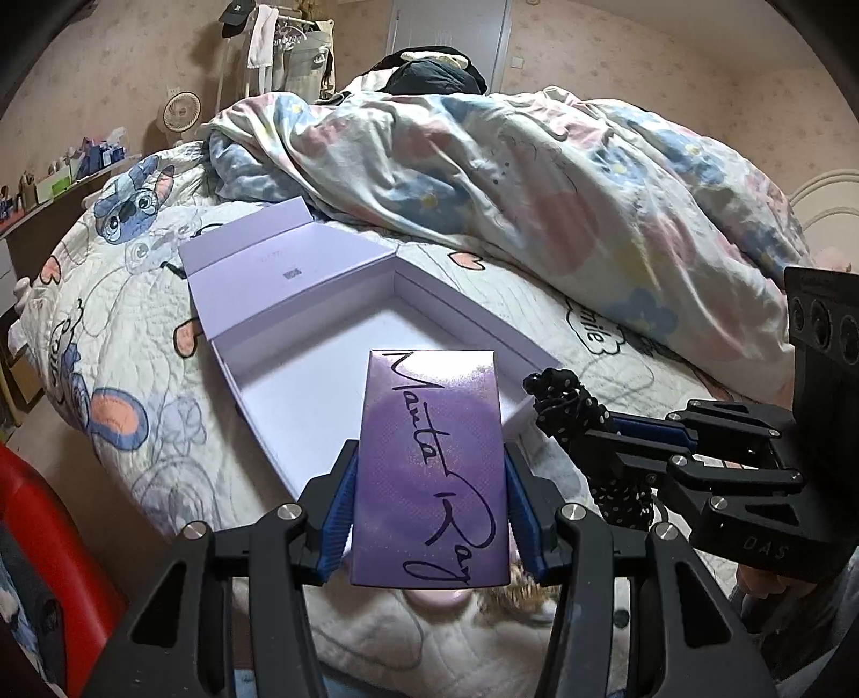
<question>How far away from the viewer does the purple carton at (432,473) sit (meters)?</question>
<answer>0.102 m</answer>
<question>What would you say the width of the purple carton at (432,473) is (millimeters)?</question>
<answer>48 mm</answer>
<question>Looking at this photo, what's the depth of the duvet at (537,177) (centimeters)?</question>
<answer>40.5 cm</answer>
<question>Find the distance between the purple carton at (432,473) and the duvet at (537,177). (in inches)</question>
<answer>18.0 in</answer>
